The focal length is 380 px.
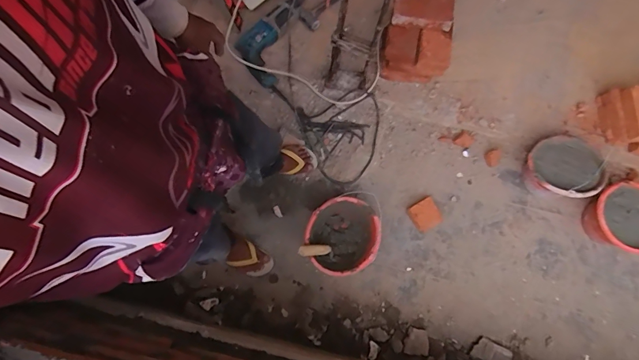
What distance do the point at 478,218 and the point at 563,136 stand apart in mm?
430

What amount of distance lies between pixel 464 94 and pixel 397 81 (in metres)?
0.276

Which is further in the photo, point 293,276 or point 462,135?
point 462,135

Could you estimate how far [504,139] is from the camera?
153.7 centimetres

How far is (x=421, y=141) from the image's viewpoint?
1.544 m

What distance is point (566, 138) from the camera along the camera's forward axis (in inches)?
55.18

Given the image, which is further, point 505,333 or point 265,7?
point 265,7

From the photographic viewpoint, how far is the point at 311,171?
1.432 meters

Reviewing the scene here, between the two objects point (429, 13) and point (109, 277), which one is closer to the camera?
point (109, 277)

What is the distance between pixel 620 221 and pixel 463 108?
66.6cm

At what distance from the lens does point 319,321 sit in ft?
4.355

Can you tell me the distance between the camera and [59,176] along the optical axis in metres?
0.236

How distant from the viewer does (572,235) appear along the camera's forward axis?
147.6 centimetres

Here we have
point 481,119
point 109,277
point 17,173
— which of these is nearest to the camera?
point 17,173

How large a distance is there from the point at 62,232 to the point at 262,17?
1.387 meters

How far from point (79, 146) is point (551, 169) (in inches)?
57.69

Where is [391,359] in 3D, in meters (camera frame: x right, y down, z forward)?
(0.241, 0.604, 1.284)

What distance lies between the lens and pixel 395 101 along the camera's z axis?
58.98 inches

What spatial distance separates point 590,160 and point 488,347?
74.5 centimetres

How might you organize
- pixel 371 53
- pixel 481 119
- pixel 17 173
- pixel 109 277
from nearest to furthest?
pixel 17 173 → pixel 109 277 → pixel 371 53 → pixel 481 119

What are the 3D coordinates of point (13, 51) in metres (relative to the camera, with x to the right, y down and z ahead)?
(-0.160, -0.067, 0.200)

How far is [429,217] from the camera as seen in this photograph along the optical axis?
55.12 inches

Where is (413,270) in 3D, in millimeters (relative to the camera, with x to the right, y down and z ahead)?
(345, 332, 1397)
